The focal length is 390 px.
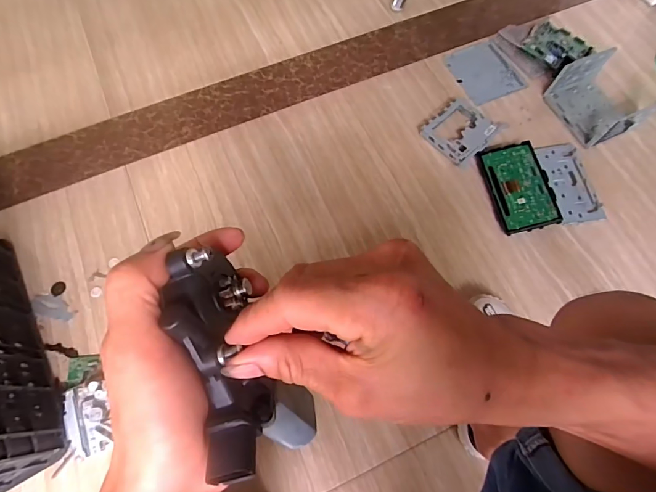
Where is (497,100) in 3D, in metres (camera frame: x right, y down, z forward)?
(0.413, -0.354, 0.936)

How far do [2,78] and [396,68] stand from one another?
3.338 feet

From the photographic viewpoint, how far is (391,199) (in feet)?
2.810

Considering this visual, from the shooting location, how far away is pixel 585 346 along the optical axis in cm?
20.0

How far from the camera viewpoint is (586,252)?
79.6cm

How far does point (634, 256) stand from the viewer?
799mm

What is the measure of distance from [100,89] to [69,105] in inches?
3.29

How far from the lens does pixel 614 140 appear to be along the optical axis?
0.853m

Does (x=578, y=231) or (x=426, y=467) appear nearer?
(x=426, y=467)

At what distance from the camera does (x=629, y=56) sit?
39.22 inches

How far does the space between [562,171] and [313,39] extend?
0.698m

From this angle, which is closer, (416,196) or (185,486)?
(185,486)

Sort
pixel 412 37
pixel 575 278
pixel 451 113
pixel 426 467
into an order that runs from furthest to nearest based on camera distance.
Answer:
1. pixel 412 37
2. pixel 451 113
3. pixel 575 278
4. pixel 426 467

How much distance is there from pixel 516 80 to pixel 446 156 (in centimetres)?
28.5

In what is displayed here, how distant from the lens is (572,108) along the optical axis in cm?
89.9

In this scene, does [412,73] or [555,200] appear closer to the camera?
[555,200]

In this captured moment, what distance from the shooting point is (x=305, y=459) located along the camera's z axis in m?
0.679

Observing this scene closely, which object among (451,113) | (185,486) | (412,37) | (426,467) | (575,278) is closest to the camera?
(185,486)

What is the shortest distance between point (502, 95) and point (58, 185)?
106.5 cm

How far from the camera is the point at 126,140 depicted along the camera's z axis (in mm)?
917

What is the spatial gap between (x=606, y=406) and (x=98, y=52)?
125.2 centimetres

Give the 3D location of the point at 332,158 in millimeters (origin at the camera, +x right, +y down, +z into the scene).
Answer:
(11, -205, 898)

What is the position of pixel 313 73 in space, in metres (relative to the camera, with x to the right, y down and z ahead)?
(-0.037, -0.441, 0.985)
